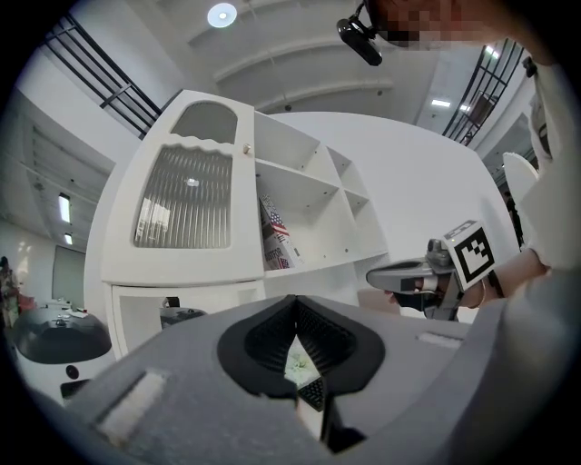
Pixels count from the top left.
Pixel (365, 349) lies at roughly 4.3 centimeters from the camera.
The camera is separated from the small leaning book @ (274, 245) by 44.1 centimeters.
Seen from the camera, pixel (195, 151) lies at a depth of 26.8 centimeters.
